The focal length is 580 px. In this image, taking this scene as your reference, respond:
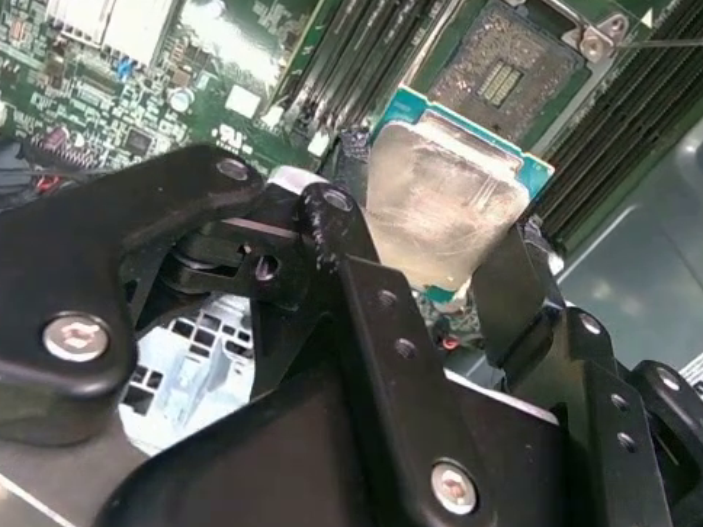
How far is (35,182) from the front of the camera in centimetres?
28.8

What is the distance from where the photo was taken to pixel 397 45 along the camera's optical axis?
0.243 meters

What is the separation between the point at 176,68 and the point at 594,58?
182 mm

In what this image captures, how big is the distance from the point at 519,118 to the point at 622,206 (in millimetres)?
75

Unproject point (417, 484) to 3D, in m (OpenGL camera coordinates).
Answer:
(0.007, -0.023, -0.061)

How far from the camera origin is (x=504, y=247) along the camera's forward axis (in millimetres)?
148

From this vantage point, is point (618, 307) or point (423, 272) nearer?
point (423, 272)

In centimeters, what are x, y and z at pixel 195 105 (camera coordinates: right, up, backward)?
(-7.2, 7.3, -26.9)

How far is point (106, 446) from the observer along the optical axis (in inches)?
2.53

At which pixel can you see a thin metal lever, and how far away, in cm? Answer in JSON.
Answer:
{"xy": [695, 39], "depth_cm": 20.9}

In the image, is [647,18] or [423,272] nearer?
[423,272]

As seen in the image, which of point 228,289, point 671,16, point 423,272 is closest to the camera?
point 228,289

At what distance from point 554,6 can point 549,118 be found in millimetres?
50

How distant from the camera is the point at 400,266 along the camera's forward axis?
0.156m

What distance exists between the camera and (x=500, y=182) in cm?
13.9

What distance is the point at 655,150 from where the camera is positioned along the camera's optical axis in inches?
10.35

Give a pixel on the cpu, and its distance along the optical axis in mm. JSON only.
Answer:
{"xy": [440, 202], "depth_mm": 143}

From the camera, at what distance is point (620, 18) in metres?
0.229
